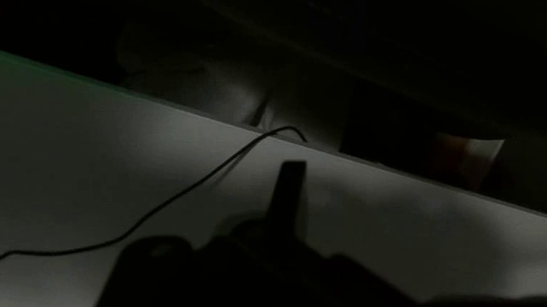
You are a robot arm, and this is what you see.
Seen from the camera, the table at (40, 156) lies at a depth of 49.6 centimetres.
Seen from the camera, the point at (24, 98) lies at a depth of 47.2 centimetres.
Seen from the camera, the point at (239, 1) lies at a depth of 21.5 centimetres.
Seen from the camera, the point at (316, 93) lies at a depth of 85.9 centimetres.
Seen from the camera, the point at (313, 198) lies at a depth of 53.4 centimetres.
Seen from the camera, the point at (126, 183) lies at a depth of 51.4 centimetres.
